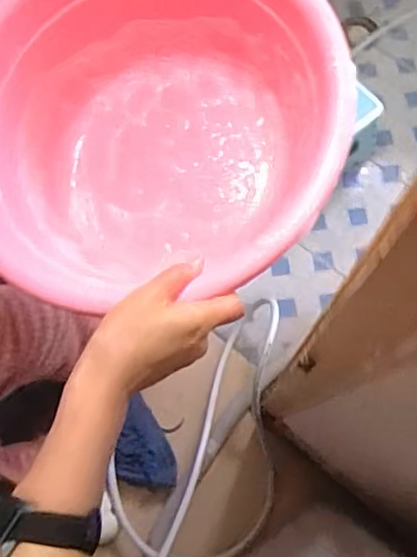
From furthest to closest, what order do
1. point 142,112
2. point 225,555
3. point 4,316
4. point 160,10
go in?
point 225,555 > point 4,316 > point 142,112 > point 160,10

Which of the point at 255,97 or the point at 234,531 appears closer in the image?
the point at 255,97

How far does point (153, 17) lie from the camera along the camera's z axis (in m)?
0.629

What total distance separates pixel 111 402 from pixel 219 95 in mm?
381

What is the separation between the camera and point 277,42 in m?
0.581

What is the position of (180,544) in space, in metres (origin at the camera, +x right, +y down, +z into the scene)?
(-0.057, 0.538, 1.278)

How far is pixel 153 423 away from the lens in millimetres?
1306

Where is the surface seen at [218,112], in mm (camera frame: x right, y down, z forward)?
(11, -184, 668)

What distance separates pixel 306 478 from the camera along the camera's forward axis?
124.0 cm

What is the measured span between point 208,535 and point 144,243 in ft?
2.734

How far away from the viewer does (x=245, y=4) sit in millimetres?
587

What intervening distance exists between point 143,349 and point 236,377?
0.928m

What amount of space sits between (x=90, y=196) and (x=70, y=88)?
12.2 centimetres

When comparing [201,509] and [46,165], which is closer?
[46,165]

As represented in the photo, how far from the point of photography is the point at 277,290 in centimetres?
138.8

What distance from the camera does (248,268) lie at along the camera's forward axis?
48.8 cm

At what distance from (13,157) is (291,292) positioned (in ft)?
2.790

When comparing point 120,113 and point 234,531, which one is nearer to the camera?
point 120,113

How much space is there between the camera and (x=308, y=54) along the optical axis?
1.807 feet

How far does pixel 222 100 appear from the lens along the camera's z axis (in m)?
0.670

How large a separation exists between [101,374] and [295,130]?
328 mm

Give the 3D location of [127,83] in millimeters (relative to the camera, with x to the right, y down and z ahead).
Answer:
(-92, -222, 688)

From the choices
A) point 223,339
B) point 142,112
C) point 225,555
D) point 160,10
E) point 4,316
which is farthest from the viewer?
point 223,339
